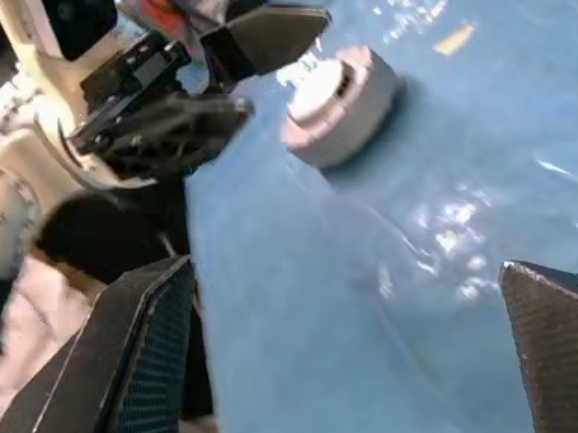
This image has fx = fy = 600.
(1) How far is the spot at (414, 362) from where the picture was taken?
Solution: 26.5 cm.
(2) At what distance from the camera does the spot at (347, 133) appear?
Solution: 40.2 cm.
(3) Tell me the distance from the camera to the motor housing located at (337, 106).
Solution: 39.8 cm.
(4) What's the camera's distance to the spot at (476, 195)?
Solution: 29.0 cm.
(5) What's the distance between the motor housing located at (337, 106) and the spot at (142, 423)?
Solution: 34.4 cm.
(6) Are the camera and the spot at (142, 423) more than 4 cm apart?
Solution: Yes.
(7) Which sits closer to the camera, the spot at (344, 98) or the spot at (138, 49), in this frame?
Solution: The spot at (138, 49).
(8) Give the depth of the spot at (35, 86) relative to the camera.
Solution: 30.5 cm.
